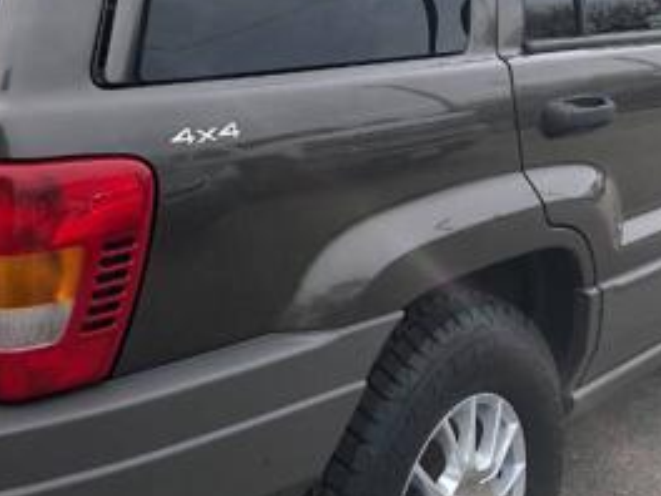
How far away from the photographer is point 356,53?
2226 millimetres

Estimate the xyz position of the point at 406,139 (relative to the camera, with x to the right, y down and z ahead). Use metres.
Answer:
(0.13, -0.19, 2.26)

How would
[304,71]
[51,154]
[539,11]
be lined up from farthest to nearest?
[539,11] → [304,71] → [51,154]

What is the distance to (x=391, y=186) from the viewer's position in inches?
88.2

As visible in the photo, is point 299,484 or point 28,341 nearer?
point 28,341

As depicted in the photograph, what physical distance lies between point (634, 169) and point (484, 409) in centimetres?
71

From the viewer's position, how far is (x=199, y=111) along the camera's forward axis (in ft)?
6.29

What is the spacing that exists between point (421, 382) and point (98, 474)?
0.71m

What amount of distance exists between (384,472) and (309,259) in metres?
0.46

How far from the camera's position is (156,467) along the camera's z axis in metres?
1.94

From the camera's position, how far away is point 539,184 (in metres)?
2.60

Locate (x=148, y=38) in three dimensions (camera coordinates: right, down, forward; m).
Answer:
(-0.28, -0.32, 1.91)

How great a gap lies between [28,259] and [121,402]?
10.4 inches

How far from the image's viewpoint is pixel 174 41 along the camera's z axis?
1944mm

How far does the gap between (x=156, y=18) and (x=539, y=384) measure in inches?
48.1

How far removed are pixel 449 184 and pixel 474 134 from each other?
0.12 meters

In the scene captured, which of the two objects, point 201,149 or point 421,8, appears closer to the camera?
point 201,149

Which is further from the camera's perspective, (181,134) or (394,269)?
(394,269)

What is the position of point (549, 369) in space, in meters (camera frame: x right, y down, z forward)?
(0.45, 0.25, 2.73)

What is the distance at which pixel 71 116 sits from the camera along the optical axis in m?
1.78

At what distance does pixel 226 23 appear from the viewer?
2.02 meters

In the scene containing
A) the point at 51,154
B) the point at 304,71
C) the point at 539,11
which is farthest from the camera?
the point at 539,11

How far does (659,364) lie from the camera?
134 inches
